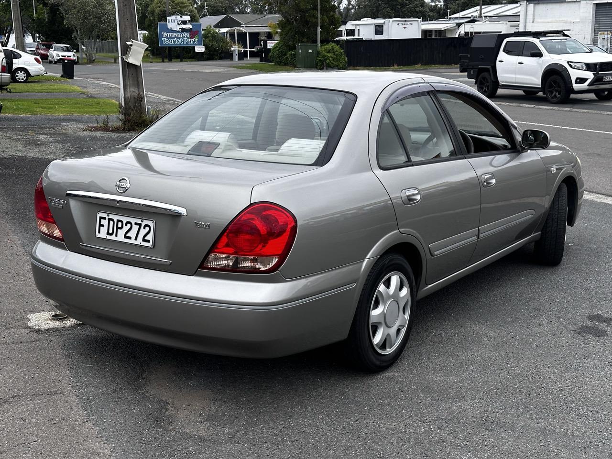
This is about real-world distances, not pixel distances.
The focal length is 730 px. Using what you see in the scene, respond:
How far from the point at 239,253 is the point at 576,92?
19567mm

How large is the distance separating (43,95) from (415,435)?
22997mm

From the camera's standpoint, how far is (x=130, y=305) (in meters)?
3.31

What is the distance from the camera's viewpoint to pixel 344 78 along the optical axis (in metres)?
4.30

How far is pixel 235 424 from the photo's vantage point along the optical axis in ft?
10.8

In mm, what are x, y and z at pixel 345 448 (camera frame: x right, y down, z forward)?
(168, 922, 3090)

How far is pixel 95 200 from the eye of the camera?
11.3 ft

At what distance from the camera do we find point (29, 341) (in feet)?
13.7

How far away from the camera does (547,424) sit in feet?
10.9

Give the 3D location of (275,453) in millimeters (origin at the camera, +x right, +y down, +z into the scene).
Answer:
(-128, 931, 3041)

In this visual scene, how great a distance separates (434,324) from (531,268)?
5.27 feet

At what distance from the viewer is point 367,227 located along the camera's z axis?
11.6 feet

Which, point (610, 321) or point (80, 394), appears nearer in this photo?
point (80, 394)

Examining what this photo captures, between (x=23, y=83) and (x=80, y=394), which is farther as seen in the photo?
(x=23, y=83)

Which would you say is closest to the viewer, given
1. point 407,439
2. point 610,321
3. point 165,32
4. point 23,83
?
point 407,439

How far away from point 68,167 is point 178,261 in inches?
35.4

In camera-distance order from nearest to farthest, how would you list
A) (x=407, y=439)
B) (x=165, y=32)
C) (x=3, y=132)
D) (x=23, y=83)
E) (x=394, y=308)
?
1. (x=407, y=439)
2. (x=394, y=308)
3. (x=3, y=132)
4. (x=23, y=83)
5. (x=165, y=32)

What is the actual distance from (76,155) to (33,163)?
6693 millimetres

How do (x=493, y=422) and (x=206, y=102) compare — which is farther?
(x=206, y=102)

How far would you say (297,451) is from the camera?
306 cm

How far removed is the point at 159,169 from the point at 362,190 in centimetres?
98

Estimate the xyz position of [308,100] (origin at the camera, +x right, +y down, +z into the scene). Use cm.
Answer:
(1, -71, 402)

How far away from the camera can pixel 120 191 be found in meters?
3.37
